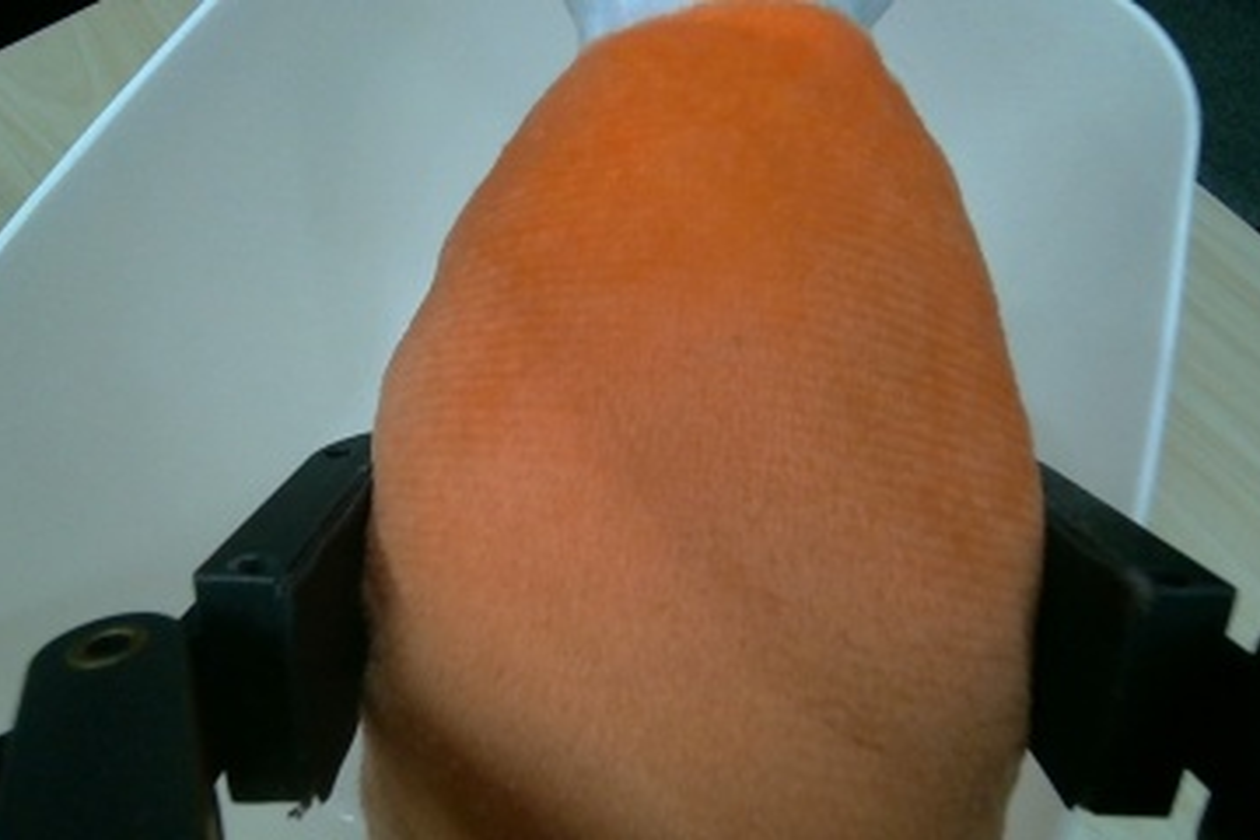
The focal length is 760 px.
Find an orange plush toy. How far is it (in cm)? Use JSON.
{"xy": [708, 460], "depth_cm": 6.6}
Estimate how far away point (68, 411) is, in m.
0.163
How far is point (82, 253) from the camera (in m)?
0.154
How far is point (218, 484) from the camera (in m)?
0.219
